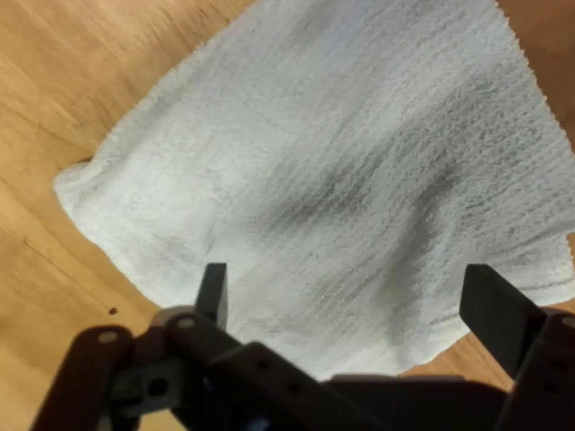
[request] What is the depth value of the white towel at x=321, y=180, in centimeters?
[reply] 20.2
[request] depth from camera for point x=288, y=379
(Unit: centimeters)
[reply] 8.7
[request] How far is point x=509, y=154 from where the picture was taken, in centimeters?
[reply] 19.4
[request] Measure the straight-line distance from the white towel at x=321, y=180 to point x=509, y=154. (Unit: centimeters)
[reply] 8.0
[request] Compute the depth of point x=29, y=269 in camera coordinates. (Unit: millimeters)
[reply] 241
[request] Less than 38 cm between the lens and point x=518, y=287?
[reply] Yes
